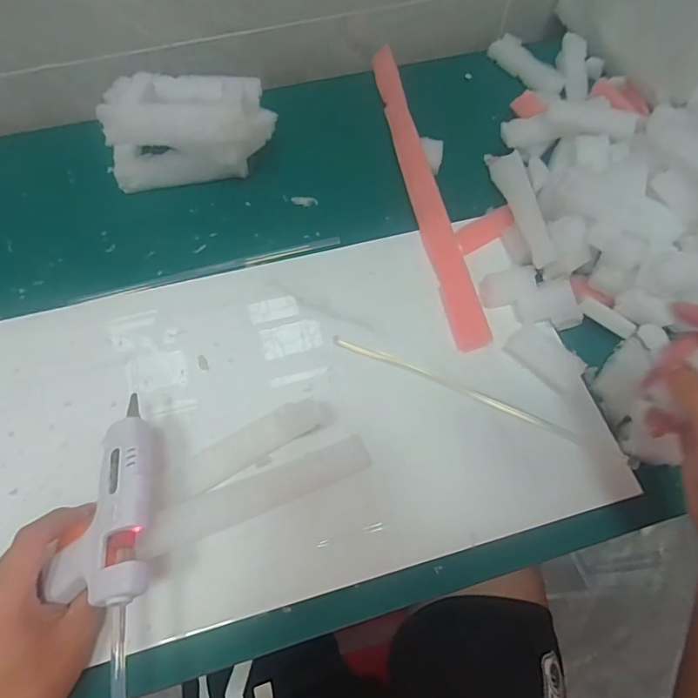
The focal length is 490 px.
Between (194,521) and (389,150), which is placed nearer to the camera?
(194,521)

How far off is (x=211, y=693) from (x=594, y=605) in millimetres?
873

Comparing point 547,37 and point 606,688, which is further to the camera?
point 606,688

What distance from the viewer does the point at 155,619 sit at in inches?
13.56

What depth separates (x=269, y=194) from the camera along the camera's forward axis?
0.540 meters

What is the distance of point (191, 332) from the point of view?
0.452 m

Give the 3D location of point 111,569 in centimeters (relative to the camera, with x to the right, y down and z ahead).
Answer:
(-14.1, 13.1, 29.1)

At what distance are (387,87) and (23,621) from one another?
0.625 meters

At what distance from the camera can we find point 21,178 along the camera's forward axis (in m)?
0.544

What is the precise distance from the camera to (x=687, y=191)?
16.36 inches

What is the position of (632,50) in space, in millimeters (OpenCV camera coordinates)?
(330, -347, 571)

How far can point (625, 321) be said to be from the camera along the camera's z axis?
1.460 ft

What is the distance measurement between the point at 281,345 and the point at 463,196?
27.4 cm

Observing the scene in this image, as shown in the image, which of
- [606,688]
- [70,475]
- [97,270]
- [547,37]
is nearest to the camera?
[70,475]

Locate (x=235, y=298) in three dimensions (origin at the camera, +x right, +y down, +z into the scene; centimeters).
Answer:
(-10.9, -4.8, 46.9)

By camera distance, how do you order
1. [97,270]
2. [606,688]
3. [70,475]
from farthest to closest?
1. [606,688]
2. [97,270]
3. [70,475]

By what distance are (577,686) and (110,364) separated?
106.4 cm

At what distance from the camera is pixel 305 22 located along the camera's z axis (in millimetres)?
597

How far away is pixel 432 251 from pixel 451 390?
0.146m

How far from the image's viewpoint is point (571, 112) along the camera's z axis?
21.80 inches

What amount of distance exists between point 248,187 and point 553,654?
580 mm

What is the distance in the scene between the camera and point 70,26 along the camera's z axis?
0.550m
